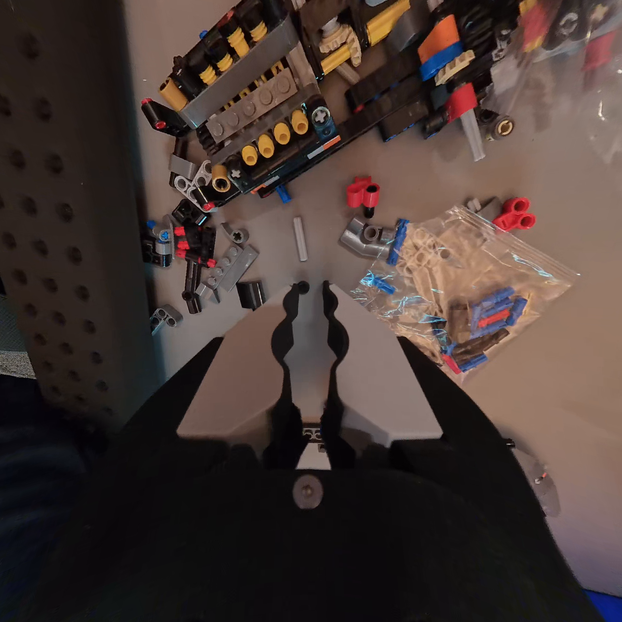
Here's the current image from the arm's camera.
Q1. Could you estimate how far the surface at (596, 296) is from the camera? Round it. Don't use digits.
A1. Fourteen centimetres

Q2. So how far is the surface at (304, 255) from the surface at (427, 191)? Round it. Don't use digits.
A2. Seven centimetres

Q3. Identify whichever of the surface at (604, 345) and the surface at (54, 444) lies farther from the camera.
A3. The surface at (54, 444)

